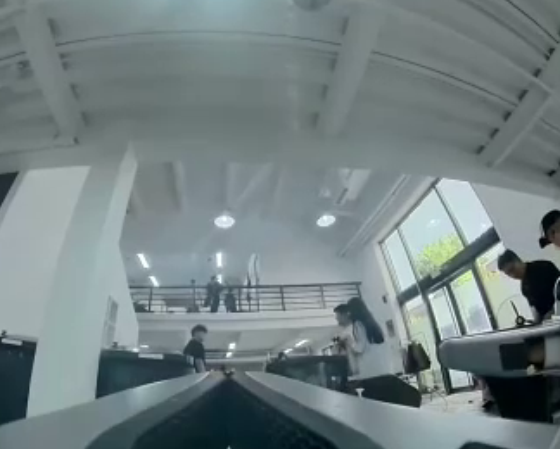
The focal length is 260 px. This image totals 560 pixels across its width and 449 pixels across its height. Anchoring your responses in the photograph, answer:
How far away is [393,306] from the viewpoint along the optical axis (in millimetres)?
6879

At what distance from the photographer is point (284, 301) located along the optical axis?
7197 millimetres

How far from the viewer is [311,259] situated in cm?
808.4

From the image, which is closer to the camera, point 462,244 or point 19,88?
point 19,88

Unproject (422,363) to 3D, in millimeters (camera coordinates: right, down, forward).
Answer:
(3429, 3150, 5399)

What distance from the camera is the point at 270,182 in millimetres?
6300

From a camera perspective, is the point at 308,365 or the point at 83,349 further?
the point at 308,365

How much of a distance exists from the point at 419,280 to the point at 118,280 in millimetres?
6634

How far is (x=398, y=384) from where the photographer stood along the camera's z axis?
58.35 inches

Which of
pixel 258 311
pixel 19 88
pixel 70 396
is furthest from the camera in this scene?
pixel 258 311

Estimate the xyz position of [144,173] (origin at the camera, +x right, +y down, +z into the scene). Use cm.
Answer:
(-320.8, -127.7, 567.4)

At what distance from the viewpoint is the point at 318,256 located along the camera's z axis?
8184 millimetres

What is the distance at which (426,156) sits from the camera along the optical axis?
2.238 m

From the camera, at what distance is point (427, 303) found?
19.449 ft

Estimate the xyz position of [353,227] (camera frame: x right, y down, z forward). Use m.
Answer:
(2.243, 0.068, 7.991)

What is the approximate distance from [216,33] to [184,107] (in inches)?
22.80

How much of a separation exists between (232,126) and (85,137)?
42.91 inches

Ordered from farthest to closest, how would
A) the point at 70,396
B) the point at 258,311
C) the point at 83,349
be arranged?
the point at 258,311
the point at 83,349
the point at 70,396

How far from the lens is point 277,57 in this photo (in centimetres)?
156.2

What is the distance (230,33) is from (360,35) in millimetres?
749

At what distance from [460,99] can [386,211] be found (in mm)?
5251

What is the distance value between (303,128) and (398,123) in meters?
0.834

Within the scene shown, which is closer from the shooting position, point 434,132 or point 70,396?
point 70,396
